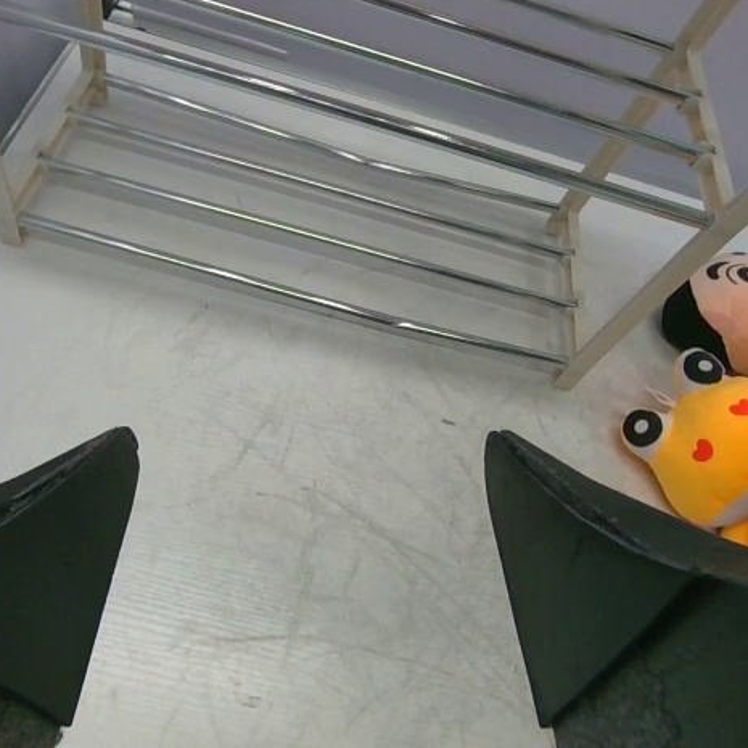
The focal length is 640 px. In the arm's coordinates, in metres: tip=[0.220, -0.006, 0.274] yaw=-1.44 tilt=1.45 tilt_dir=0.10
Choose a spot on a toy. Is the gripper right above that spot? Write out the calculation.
Toy: pixel (732, 454)
Going straight down, the gripper lands at: (225, 634)
Error right in the picture ≈ 0.324 m
Error up in the picture ≈ 0.118 m
Picture right, in the arm's axes = (cos(yaw), sin(yaw)) = (cos(-1.44), sin(-1.44)) = (0.130, -0.991)
Picture up, in the arm's axes = (-sin(yaw), cos(yaw)) = (0.991, 0.130)
Move = error right × picture right + error up × picture up = 0.324 × (0.130, -0.991) + 0.118 × (0.991, 0.130) = (0.159, -0.306) m
New position = tip + move = (0.220, -0.006) + (0.159, -0.306) = (0.379, -0.312) m
Length of the move = √(0.159² + (-0.306)²) = 0.345 m
Lined up (within 0.02 m)? 0.345 ≥ 0.02, so no
